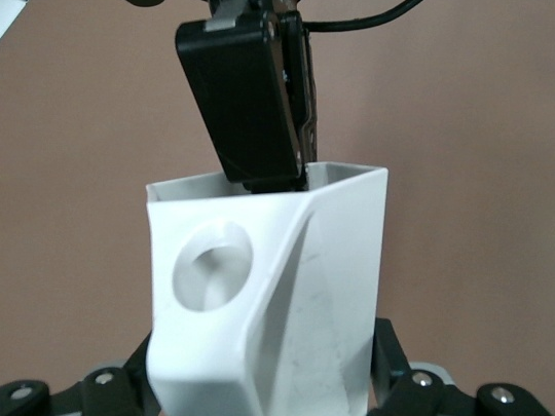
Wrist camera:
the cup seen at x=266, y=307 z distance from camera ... 4.4 in
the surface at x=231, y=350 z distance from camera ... 4.1 in
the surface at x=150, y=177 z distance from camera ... 21.3 in
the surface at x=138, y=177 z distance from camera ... 21.3 in
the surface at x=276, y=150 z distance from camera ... 6.0 in
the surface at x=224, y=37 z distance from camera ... 5.1 in
